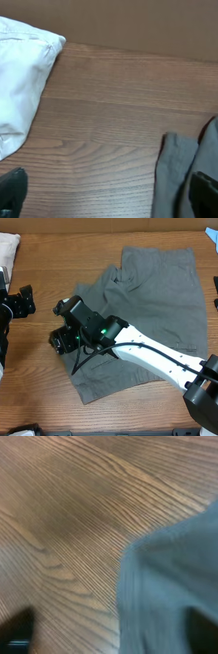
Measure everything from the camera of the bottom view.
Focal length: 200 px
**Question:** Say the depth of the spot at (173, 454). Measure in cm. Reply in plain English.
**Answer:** The z-distance from the camera to the spot at (173, 454) is 22.3 cm.

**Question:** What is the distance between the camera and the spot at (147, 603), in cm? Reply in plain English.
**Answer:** In this image, the depth of the spot at (147, 603) is roughly 21.7 cm.

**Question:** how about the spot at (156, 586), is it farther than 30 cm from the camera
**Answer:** no

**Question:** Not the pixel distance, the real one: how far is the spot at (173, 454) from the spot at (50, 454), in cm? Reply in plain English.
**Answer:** The distance from the spot at (173, 454) to the spot at (50, 454) is 19.2 cm.

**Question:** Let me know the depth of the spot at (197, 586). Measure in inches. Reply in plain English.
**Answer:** In this image, the depth of the spot at (197, 586) is roughly 7.8 in.

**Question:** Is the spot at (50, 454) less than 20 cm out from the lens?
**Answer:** no

